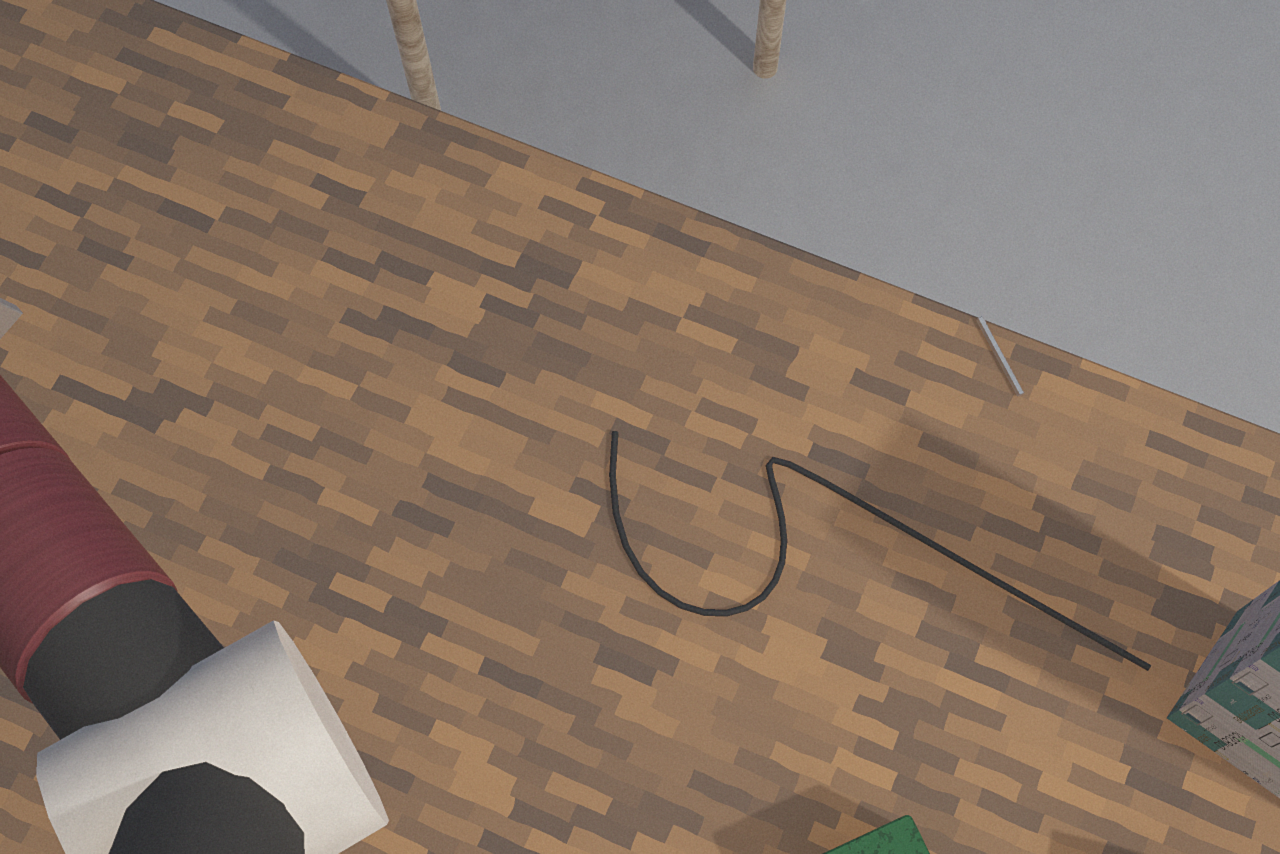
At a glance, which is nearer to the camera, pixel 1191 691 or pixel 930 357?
pixel 1191 691

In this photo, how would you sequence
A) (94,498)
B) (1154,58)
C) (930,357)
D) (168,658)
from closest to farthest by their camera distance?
(168,658), (94,498), (930,357), (1154,58)

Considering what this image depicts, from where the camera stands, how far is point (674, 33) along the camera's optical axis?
1.879 metres

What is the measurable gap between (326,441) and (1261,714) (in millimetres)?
485

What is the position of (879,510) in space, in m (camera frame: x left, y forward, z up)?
(-0.126, 0.865, -0.044)

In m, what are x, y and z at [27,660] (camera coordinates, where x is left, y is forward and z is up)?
(0.205, 0.553, -0.078)

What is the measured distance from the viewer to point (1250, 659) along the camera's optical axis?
28.41 inches

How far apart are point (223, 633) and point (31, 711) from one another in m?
0.102

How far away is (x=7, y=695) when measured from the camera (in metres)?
0.838

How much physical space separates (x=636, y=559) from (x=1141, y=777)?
0.901 ft

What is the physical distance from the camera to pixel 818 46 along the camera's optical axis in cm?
187.2

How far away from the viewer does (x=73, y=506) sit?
57.8 centimetres

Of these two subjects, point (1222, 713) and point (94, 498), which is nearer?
point (94, 498)

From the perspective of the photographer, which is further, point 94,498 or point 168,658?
point 94,498

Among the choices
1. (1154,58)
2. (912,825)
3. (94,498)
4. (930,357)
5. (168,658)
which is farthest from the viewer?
(1154,58)

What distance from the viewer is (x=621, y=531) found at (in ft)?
2.828

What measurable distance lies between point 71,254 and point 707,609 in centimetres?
40.8

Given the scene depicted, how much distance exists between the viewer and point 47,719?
55.2 centimetres

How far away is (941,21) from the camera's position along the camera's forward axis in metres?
1.882

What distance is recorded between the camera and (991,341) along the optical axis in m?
0.898

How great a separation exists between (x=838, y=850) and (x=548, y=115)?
3.997 feet

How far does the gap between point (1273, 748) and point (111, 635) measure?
527mm

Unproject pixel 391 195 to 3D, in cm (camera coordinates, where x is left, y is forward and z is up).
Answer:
(14.1, 93.6, 13.1)
